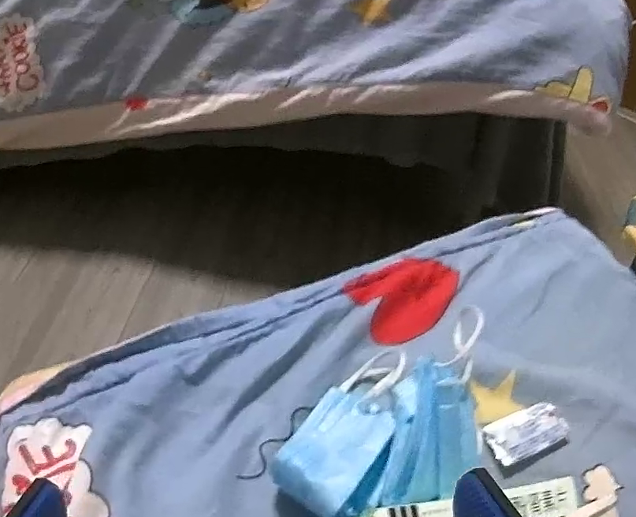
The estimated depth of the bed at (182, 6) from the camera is 54.0 cm.
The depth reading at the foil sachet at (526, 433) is 26.6 cm.
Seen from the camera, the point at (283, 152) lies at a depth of 91.3 cm.
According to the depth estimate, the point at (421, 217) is 79.7 cm from the camera.
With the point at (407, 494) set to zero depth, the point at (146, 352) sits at 8.4 cm.
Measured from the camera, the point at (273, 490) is 24.5 cm away.
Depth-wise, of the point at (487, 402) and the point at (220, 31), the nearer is the point at (487, 402).
